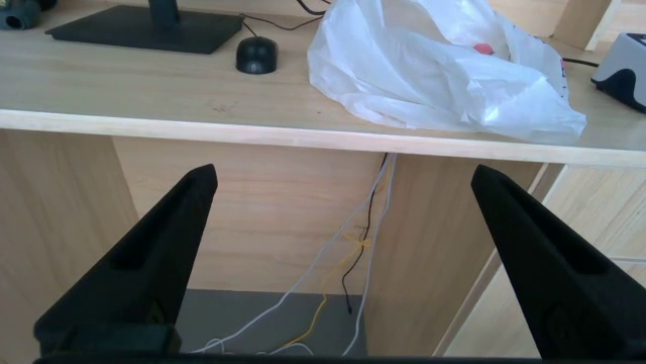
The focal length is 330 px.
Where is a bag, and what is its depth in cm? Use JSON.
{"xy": [427, 64], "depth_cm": 26.0}
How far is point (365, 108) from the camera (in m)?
0.318
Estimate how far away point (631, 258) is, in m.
0.413
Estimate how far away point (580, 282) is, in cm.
7.5
